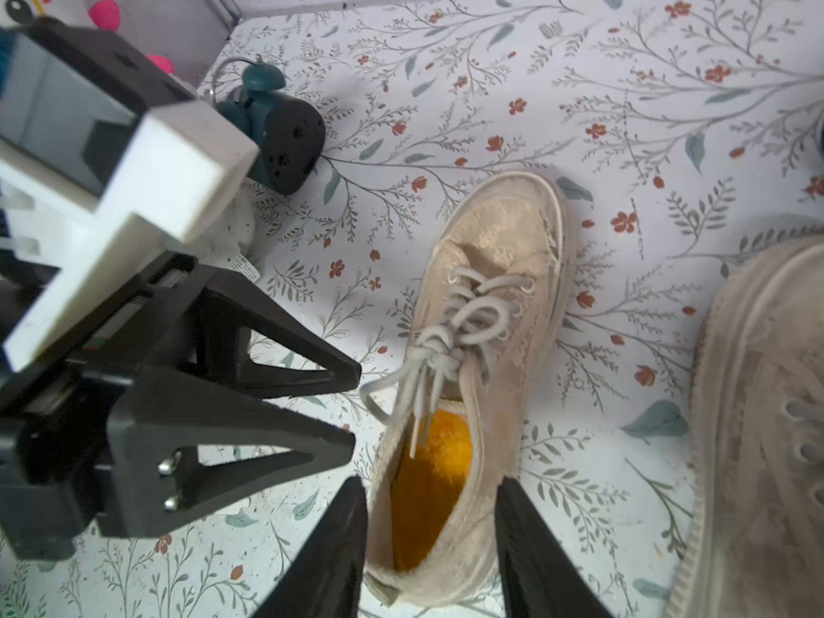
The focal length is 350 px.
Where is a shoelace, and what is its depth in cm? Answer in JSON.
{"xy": [477, 316], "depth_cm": 17.7}
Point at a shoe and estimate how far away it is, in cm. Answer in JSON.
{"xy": [522, 262], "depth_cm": 20.5}
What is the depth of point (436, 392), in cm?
16.9
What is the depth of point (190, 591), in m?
0.26
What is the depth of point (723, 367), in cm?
16.8
